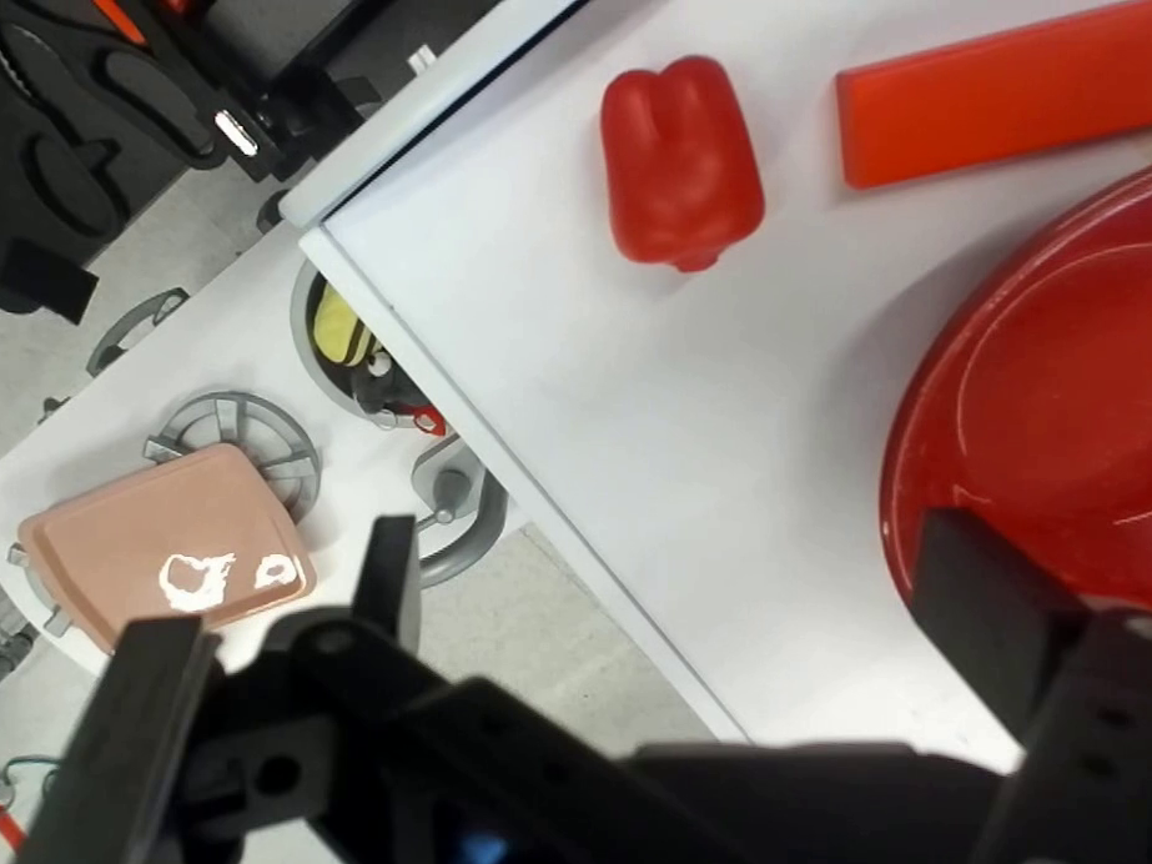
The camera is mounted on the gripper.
(1) Which way, right or left in the camera's view, would the bright orange-red rectangular block at <1098, 73> move if kicked on the side turned away from the red bell pepper at <677, 141>?
Solution: Left
(2) With a horizontal ruler's zero at the left edge of the photo, which has the larger reading, the red bell pepper at <677, 141> or the bright orange-red rectangular block at <1098, 73>?
Solution: The bright orange-red rectangular block
